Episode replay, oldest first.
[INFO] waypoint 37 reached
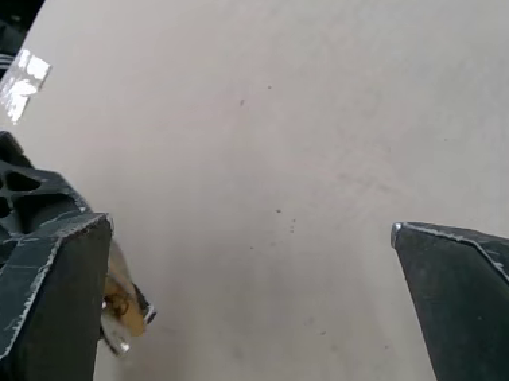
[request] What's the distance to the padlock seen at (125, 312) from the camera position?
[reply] approx. 130 millimeters
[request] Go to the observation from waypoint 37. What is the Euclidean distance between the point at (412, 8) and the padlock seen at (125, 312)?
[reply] approx. 160 millimeters
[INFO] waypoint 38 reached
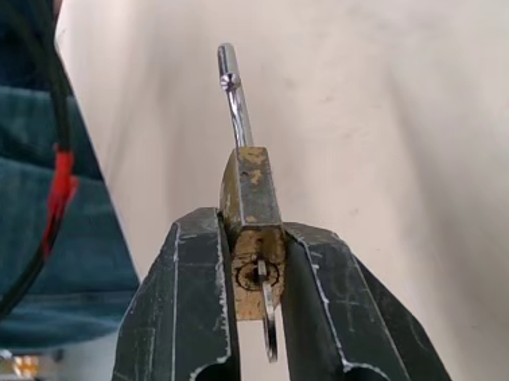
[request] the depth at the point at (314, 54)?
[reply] approx. 166 millimeters
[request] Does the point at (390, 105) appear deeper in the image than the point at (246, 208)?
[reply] yep
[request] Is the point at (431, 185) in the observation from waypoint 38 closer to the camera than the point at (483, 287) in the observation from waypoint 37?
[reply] nope
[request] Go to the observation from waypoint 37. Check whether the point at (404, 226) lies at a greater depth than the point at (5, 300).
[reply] yep
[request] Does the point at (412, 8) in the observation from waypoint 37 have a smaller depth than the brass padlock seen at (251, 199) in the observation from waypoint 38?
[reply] nope
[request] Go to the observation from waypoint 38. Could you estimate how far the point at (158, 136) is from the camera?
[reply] approx. 279 millimeters
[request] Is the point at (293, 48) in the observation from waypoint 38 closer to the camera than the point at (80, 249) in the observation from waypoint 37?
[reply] nope
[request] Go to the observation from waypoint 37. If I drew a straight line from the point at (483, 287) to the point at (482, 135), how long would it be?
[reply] approx. 103 millimeters
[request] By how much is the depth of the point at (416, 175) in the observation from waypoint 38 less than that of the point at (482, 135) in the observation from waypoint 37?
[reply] 40 millimeters
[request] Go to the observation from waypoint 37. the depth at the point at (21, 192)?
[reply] approx. 126 millimeters
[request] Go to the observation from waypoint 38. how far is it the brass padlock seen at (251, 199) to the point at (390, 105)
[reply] approx. 58 millimeters
